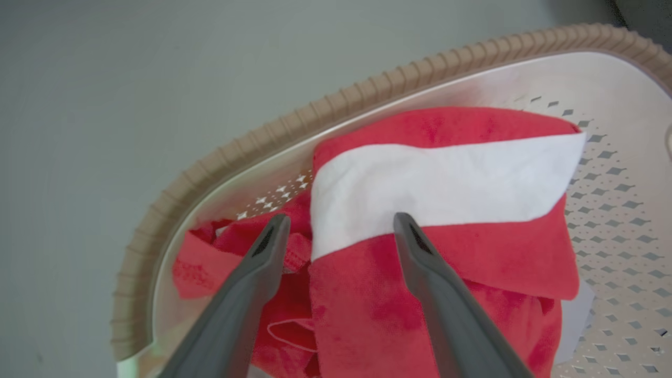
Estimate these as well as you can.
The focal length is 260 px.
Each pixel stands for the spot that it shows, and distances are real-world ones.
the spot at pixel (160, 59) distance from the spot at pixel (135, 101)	2 in
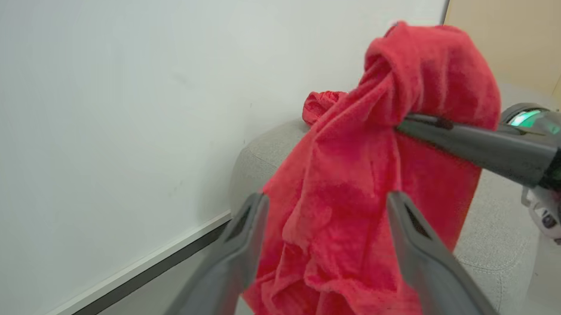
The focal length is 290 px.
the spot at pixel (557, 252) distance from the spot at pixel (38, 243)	48 in
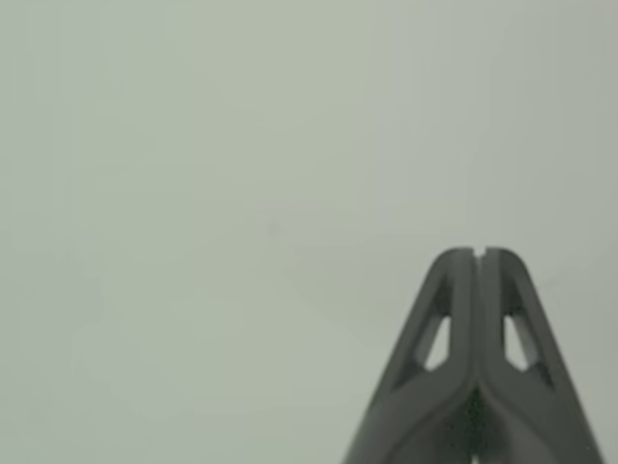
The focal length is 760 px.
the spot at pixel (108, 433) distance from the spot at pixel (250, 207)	12 in
